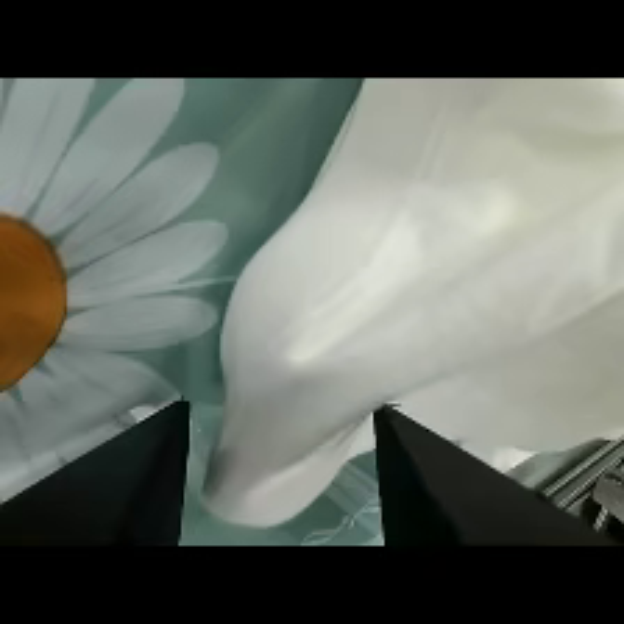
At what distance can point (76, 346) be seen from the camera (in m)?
0.156

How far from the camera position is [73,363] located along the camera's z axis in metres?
0.157

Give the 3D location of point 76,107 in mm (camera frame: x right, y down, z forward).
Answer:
(-43, -44, 136)

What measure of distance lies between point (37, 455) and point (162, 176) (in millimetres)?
72

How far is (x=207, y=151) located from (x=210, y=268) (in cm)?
3.1

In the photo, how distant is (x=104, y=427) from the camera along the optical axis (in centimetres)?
17.0

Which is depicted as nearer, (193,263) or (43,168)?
(43,168)

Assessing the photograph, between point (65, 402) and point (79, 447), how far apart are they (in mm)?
14

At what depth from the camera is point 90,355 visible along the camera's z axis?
0.522 ft

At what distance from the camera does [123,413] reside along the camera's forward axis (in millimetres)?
173

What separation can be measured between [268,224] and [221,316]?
1.13 inches

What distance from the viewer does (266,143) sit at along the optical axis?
0.572ft

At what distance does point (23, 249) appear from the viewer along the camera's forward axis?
13.7cm

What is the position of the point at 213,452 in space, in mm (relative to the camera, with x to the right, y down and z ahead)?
(-23, 38, 196)

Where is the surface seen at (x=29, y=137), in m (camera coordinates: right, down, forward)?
(-0.051, -0.036, 0.131)

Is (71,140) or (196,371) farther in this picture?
(196,371)

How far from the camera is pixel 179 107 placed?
152 mm

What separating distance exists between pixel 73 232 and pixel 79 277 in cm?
1.0

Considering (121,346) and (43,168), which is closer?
(43,168)

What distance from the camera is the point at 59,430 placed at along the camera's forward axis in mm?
161
